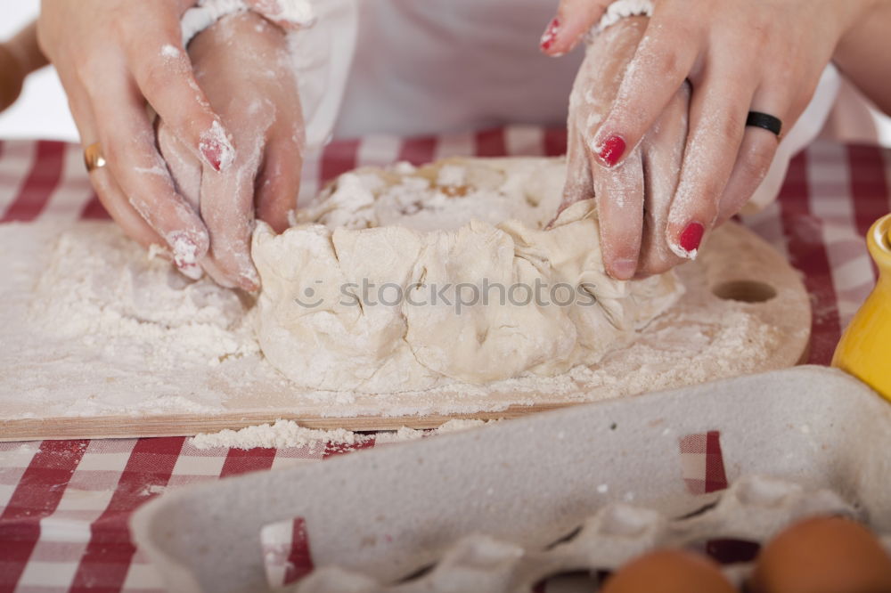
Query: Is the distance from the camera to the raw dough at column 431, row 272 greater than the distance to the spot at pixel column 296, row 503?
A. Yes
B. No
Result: A
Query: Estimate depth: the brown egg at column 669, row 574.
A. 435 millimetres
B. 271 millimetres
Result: A
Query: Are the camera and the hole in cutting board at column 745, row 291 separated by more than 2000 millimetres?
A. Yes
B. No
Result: B
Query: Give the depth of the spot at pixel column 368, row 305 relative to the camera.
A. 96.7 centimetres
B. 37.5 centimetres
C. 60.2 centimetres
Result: C
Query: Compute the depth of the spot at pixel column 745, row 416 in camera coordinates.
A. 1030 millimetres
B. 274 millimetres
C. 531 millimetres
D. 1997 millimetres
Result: C
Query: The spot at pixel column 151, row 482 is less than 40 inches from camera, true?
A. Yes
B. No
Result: A
